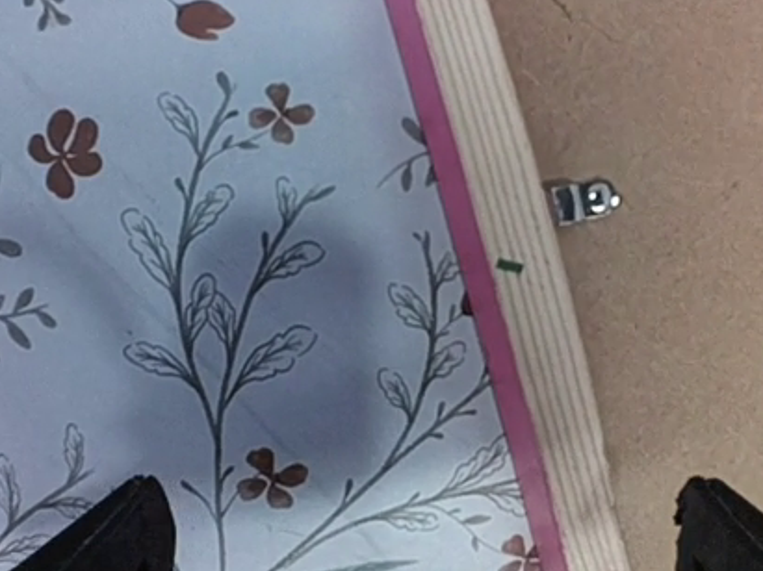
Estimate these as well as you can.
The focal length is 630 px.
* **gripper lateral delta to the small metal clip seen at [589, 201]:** 3 centimeters right
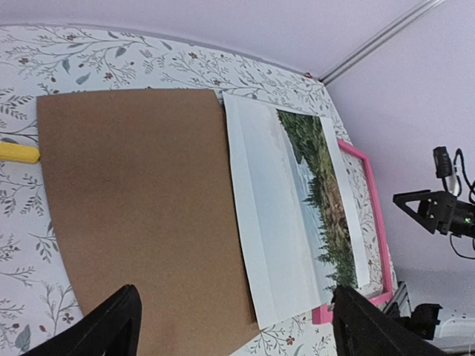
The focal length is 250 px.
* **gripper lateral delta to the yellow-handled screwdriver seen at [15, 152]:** 25 centimeters left
